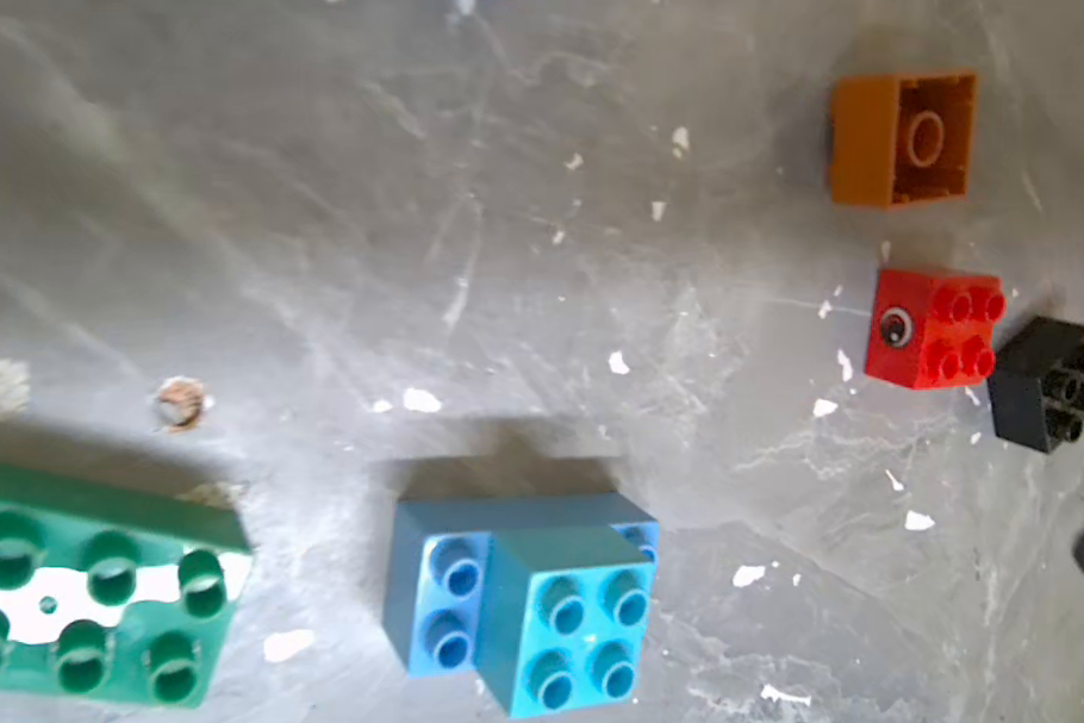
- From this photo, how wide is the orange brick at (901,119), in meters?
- Best guess: 0.038 meters.
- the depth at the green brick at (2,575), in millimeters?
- 132 millimeters, roughly.
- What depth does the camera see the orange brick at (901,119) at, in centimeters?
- 21.0 centimeters.
